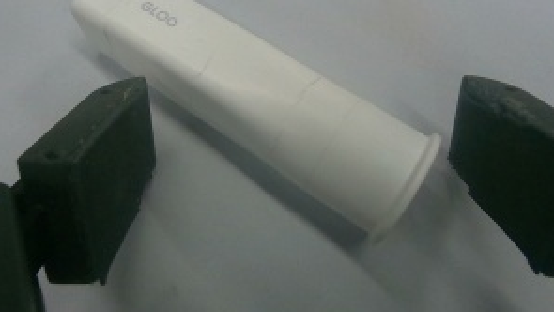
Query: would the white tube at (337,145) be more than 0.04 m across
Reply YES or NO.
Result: NO
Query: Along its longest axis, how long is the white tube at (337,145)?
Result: 0.087 m
